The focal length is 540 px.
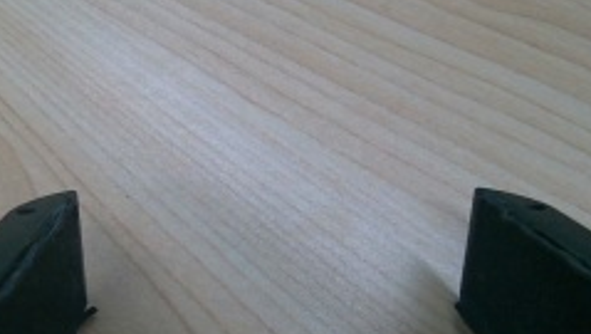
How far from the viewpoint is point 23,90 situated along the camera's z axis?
0.405 feet

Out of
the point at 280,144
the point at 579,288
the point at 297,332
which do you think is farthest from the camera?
the point at 280,144

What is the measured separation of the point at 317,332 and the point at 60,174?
6.4 centimetres

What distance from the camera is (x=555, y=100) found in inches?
5.64

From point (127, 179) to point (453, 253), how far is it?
2.82 inches

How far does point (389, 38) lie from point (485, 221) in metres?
0.07

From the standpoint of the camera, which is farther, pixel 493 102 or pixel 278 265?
pixel 493 102

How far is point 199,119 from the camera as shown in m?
0.13

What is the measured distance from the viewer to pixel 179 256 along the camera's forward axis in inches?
4.24

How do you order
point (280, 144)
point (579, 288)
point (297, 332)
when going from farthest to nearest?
point (280, 144)
point (297, 332)
point (579, 288)

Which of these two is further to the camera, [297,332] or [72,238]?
[297,332]

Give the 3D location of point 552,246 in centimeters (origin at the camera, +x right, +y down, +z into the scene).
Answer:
(3.4, 1.1, 7.6)

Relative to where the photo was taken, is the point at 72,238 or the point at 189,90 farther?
the point at 189,90

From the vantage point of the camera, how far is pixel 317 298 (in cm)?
10.7

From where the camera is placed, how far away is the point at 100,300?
3.95 inches

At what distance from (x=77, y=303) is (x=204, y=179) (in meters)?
0.04

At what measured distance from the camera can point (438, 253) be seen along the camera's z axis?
0.381ft

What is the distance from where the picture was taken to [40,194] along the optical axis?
0.362ft

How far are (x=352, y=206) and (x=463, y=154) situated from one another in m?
0.03

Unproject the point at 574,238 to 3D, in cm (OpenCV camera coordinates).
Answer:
(3.7, 1.0, 7.7)

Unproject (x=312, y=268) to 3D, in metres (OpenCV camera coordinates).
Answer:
(0.003, 0.021, 0.110)

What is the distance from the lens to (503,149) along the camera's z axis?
13.3 cm
